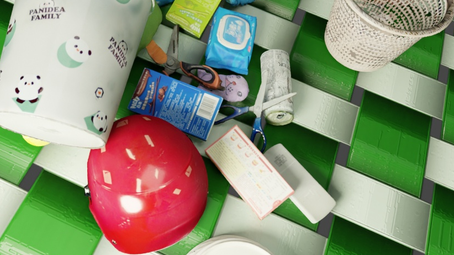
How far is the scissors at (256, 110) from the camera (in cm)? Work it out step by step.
Opposite edges: (295, 93), (260, 151)
Actual span across the view ≈ 12.7 cm
Span in pixels = √((295 - 260)² + (151 - 93)²) = 68 px
Focal length ≈ 510 px
Distance from the camera = focal length · actual span / span in pixels = 510 · 12.7 / 68 = 95.2 cm
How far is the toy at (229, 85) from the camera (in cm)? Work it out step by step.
Opposite edges: (198, 87), (249, 87)
Actual span across the view ≈ 9.9 cm
Span in pixels = 249 - 198 = 51 px
Distance from the camera = focal length · actual span / span in pixels = 510 · 9.9 / 51 = 99.0 cm
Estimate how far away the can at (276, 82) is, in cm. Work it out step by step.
Opposite edges: (275, 49), (279, 125)
Actual span across the view ≈ 15.2 cm
Span in pixels = √((279 - 275)² + (125 - 49)²) = 76 px
Distance from the camera = focal length · actual span / span in pixels = 510 · 15.2 / 76 = 102.0 cm
